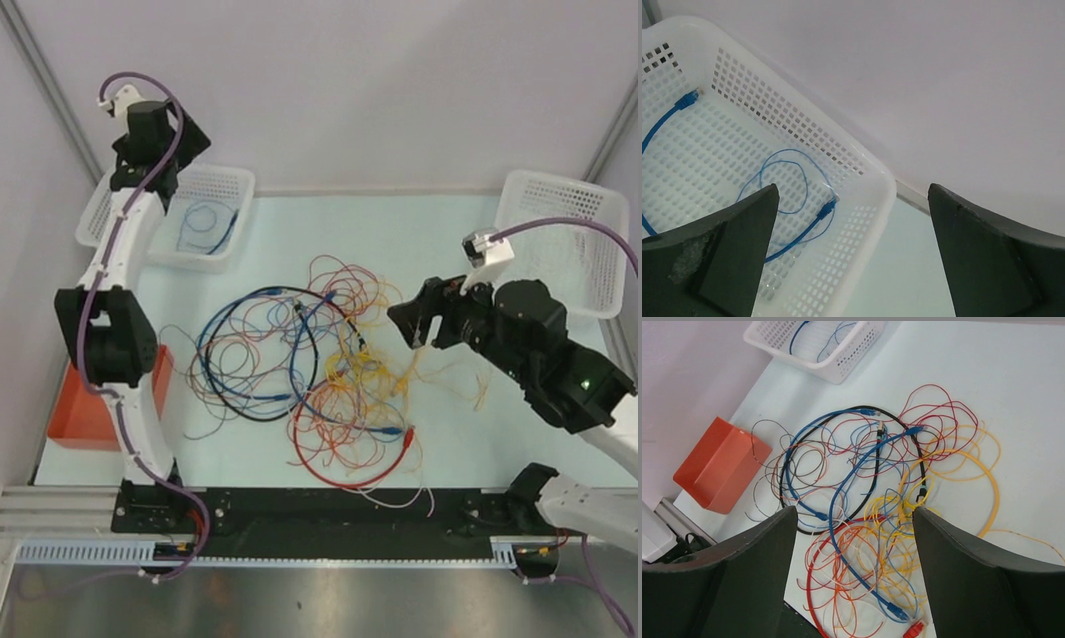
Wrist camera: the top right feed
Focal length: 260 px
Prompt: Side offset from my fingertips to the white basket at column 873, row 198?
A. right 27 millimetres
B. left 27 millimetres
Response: A

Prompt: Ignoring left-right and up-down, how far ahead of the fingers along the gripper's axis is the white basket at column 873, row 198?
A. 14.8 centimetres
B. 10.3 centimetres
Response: B

